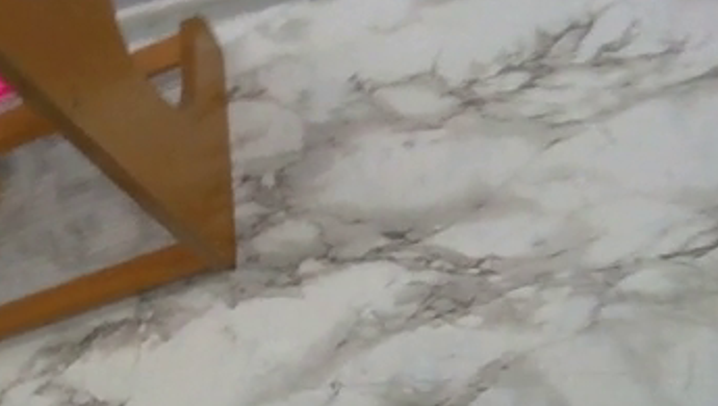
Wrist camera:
i need the depth for the spot at <80, 288>
Measure in metres. A rough figure will do. Just the number. -> 0.54
depth of the spot at <184, 146>
Measure in metres. A rough figure will do. Just the number. -> 0.52
The spot at <560, 242> to the spot at <80, 288>, how far in metres? A rough figure will do. Just the number. -> 0.29
